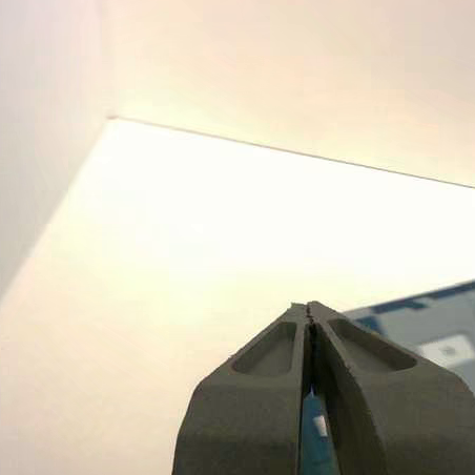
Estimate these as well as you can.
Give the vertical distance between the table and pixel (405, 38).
approx. 19 centimetres
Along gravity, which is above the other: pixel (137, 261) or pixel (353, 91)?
pixel (353, 91)
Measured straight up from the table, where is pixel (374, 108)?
approx. 9 centimetres
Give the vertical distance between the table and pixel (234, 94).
approx. 7 centimetres
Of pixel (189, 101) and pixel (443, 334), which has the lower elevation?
pixel (189, 101)
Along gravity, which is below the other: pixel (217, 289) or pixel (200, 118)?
pixel (217, 289)
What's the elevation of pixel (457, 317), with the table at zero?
approx. 8 centimetres
